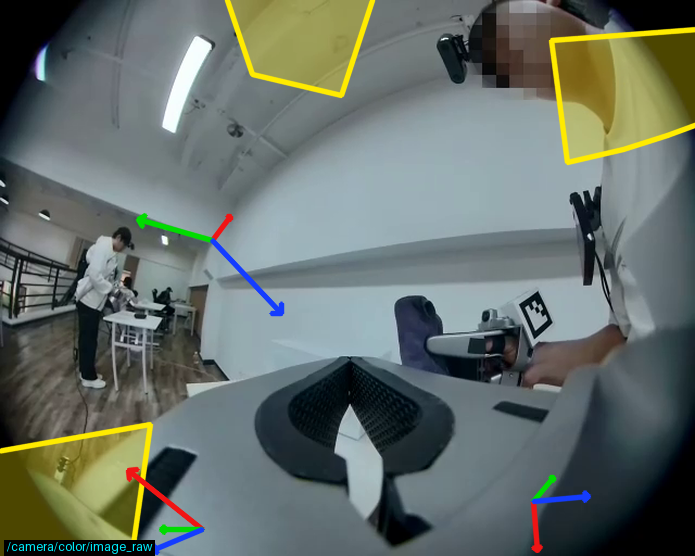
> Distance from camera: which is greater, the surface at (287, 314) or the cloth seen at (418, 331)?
surface at (287, 314)
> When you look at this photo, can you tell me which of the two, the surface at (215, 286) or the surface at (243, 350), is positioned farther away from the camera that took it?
surface at (215, 286)
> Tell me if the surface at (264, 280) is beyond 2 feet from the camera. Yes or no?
Yes
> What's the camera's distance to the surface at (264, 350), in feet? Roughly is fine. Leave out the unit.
5
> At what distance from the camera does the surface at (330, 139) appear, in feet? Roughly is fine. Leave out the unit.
4
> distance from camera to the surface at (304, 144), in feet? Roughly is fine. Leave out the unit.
5
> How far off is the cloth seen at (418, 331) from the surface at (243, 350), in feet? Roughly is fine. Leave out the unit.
7
